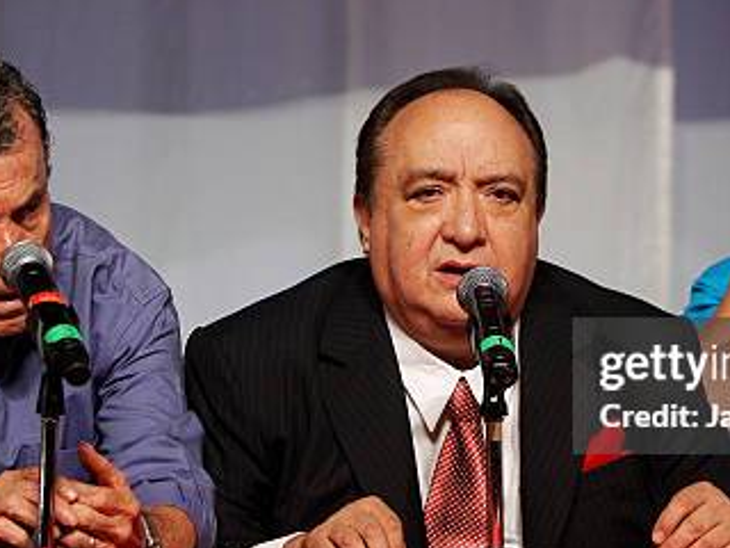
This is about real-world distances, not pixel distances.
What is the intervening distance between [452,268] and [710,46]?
3.38 metres

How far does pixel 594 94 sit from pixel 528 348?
3012 millimetres

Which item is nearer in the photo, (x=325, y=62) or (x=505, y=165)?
(x=505, y=165)

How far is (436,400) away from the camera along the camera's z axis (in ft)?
21.7

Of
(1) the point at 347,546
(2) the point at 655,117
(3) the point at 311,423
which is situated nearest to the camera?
(1) the point at 347,546

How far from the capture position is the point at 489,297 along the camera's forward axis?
5.39m

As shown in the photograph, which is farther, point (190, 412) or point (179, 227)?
point (179, 227)

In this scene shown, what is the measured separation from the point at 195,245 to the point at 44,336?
16.0 ft

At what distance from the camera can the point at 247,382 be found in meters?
6.62

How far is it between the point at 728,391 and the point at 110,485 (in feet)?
7.59

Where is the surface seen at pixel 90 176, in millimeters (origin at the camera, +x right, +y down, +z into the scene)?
(-610, -215, 9934)

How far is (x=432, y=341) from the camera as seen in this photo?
6656 mm

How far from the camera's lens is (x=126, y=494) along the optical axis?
18.0 feet

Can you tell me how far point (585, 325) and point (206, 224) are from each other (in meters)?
3.19

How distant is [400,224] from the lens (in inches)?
260

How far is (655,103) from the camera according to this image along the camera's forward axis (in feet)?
31.5

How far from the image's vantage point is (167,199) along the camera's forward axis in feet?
32.6

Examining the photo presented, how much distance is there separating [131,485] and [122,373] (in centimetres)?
36

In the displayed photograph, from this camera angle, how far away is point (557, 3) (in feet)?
31.9

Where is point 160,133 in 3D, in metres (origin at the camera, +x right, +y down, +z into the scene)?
(-0.45, -0.31, 9.95)

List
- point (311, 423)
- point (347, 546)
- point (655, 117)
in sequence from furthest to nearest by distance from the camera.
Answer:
point (655, 117)
point (311, 423)
point (347, 546)

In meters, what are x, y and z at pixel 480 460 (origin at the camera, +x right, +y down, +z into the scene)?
(0.16, 0.27, 6.37)

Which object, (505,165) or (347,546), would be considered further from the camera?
(505,165)
